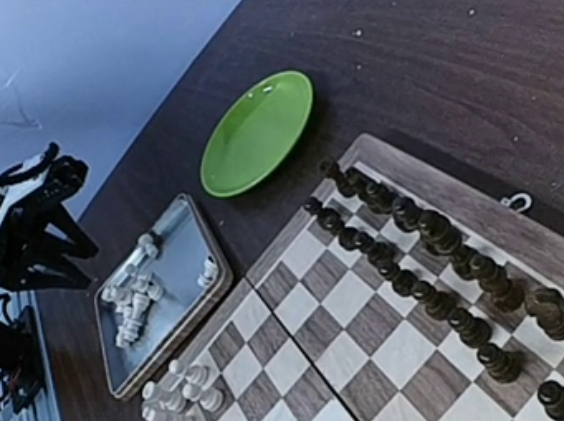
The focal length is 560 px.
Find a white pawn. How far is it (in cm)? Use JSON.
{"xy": [210, 400], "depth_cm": 38.1}
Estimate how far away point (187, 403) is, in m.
0.401
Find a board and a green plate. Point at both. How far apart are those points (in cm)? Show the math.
Board: at (409, 397), depth ≈ 27.2 cm
Green plate: at (255, 136), depth ≈ 57.4 cm
Offset in the image plane ≈ 18.5 cm
Depth offset = 57.4 − 27.2 = 30.2 cm
Total distance = √(offset in the image plane² + depth offset²) = √(18.5² + 30.2²) = 35.4 cm
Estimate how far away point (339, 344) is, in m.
0.327
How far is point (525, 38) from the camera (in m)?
0.373
